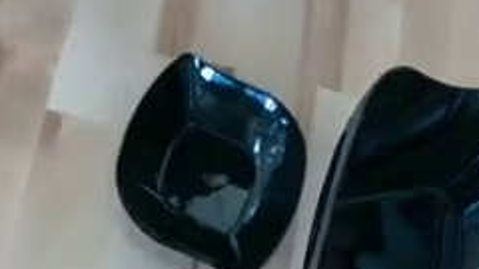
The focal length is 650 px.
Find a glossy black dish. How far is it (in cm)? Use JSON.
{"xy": [212, 156], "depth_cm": 29.6}
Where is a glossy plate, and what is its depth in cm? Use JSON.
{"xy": [462, 206], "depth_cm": 12.2}
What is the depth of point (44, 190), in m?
0.306
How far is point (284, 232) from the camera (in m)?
0.294
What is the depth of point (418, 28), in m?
0.358
